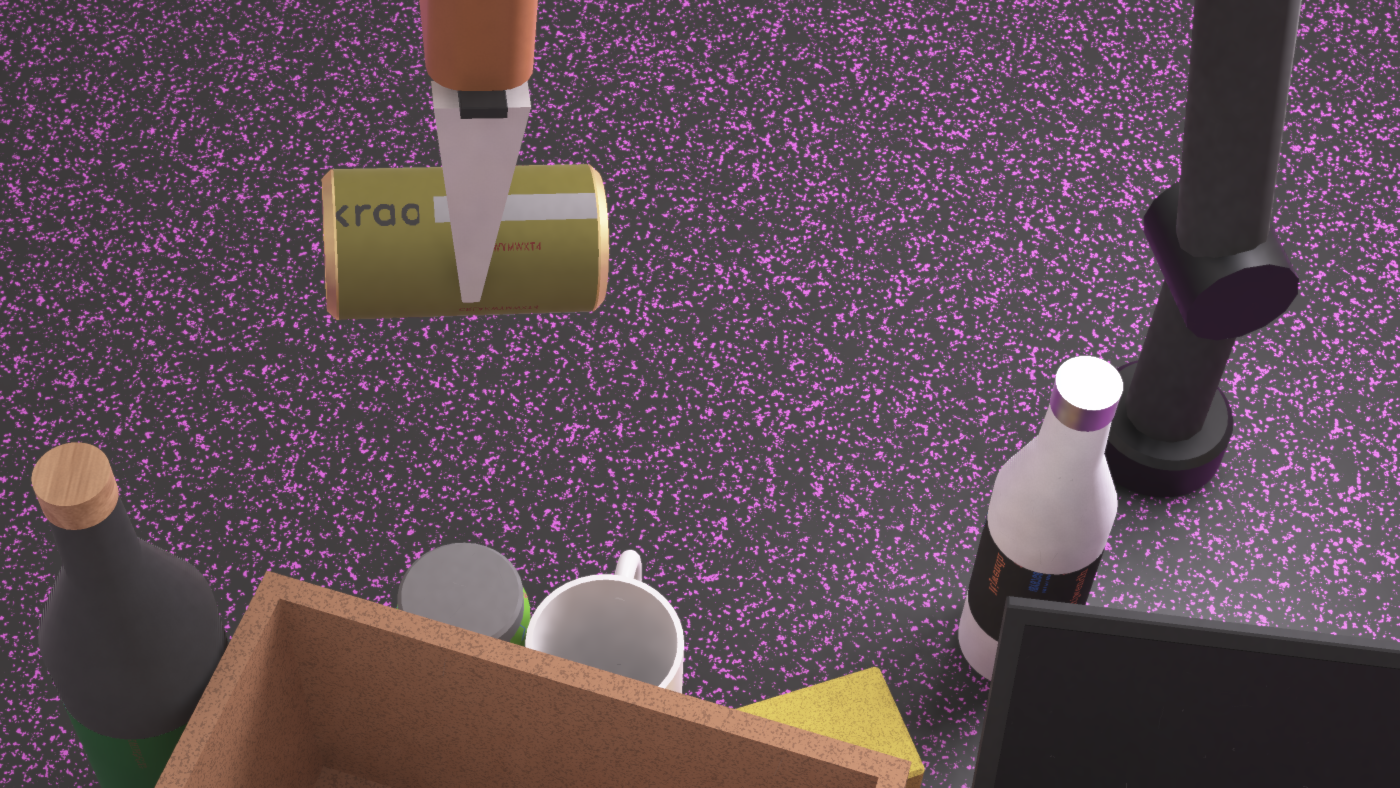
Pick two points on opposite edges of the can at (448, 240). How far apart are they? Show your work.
True span ~ 12.1 cm
Edges: (324, 245), (608, 235)
Span in the image = sqrt((608 - 324)**2 + (245 - 235)**2) = 284 px
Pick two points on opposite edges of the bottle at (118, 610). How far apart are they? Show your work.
True span ~ 7.3 cm
Edges: (39, 646), (200, 574)
Span in the image = sqrt((200 - 39)**2 + (646 - 574)**2) = 176 px
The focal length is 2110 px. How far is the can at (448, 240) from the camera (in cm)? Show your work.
Depth = focal length * true span / span in the image = 2110 * 12.1 / 284 = 89.9 cm
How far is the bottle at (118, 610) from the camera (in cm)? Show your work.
Depth = focal length * true span / span in the image = 2110 * 7.3 / 176 = 87.5 cm
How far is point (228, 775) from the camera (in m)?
0.938
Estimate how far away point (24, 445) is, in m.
1.192
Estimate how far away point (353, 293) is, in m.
0.906
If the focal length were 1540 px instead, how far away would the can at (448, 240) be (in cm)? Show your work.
Depth = focal length * true span / span in the image = 1540 * 12.1 / 284 = 65.6 cm
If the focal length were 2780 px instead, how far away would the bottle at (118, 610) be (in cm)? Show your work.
Depth = focal length * true span / span in the image = 2780 * 7.3 / 176 = 115.3 cm
